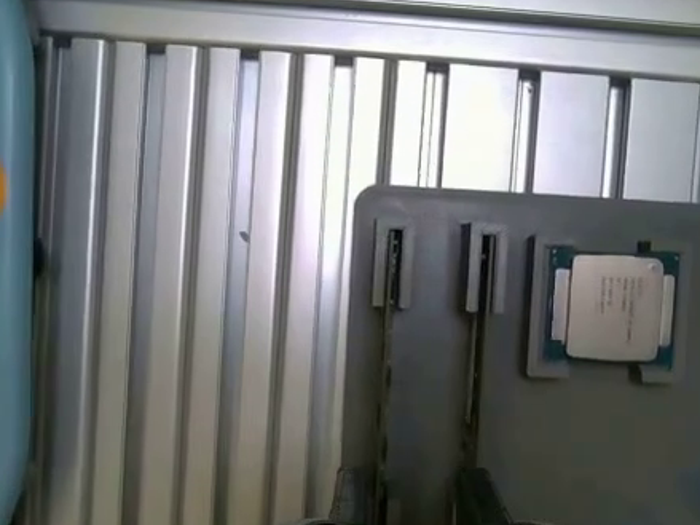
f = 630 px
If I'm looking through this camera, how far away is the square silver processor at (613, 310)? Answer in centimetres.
24.8 cm
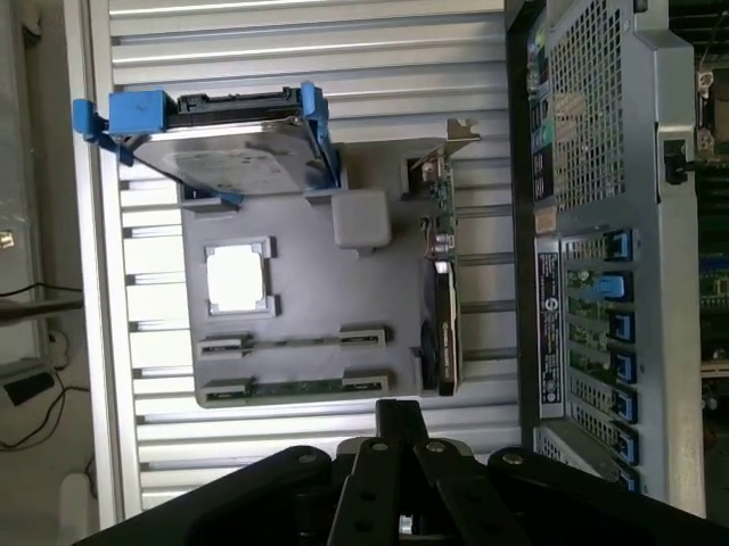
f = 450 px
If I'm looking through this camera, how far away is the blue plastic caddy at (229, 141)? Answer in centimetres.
22.9 cm
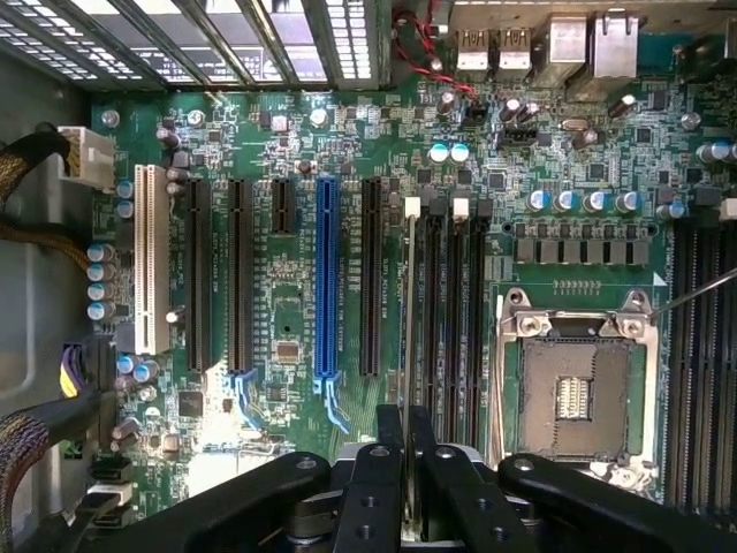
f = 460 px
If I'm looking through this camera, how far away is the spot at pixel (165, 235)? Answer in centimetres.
21.1 cm
